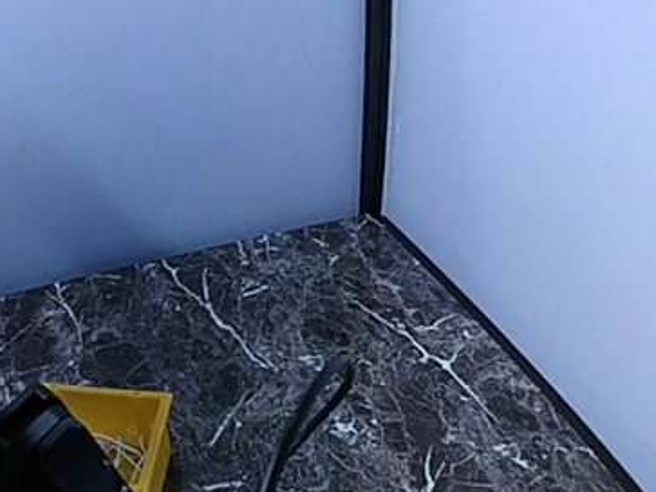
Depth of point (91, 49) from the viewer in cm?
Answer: about 75.6 cm
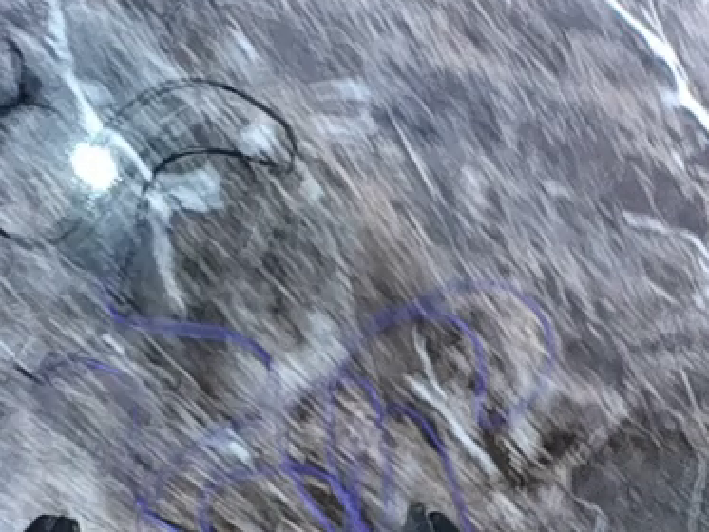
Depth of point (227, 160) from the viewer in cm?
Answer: about 25.2 cm
